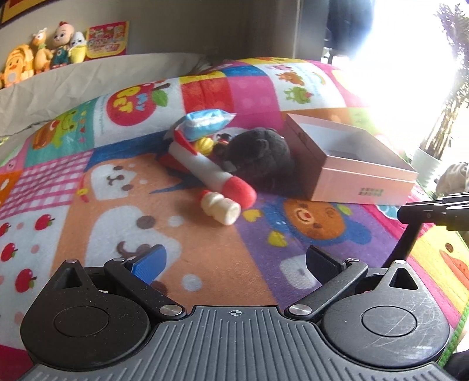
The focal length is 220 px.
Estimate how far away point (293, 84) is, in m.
0.460
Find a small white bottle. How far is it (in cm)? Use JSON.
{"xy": [220, 207], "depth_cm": 22.4}
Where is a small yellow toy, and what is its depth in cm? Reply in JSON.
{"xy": [205, 145], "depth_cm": 33.9}
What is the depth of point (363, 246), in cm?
22.4
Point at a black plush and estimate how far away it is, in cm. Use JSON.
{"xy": [261, 155], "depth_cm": 26.5}
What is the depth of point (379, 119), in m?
0.517
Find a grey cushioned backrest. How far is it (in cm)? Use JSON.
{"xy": [88, 79], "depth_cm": 77.0}
